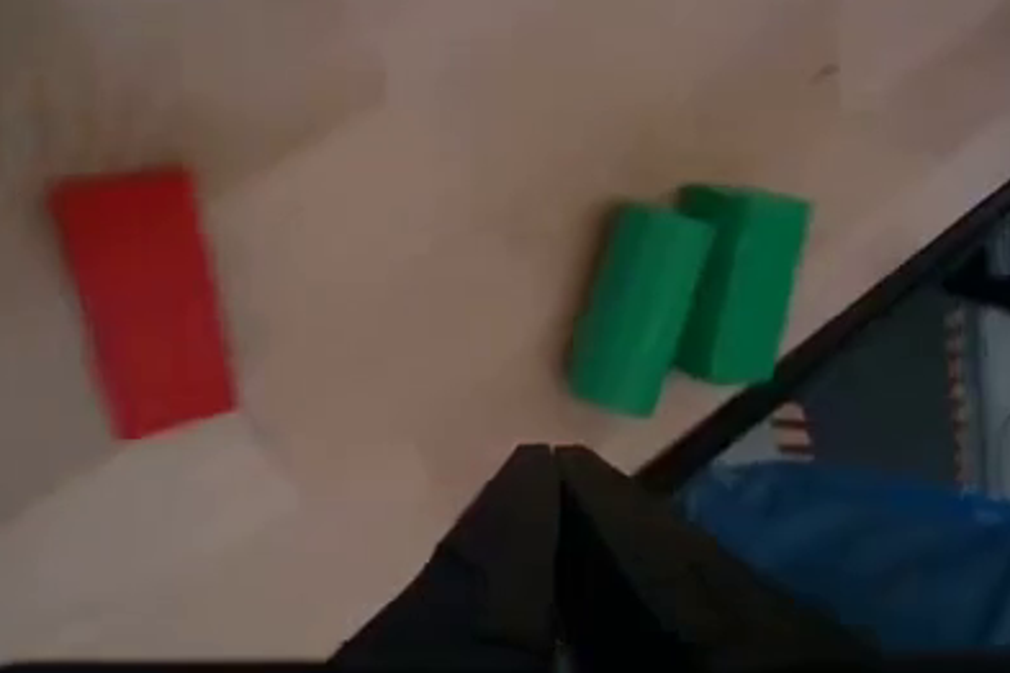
1. Which way should the green block at (759, 219) slide to reach the nearer side edge of the photo, left or right?
Right
2. Would a robot that believes the green block at (759, 219) is further right than the red block at (129, 224) in this view be mistaken?
No
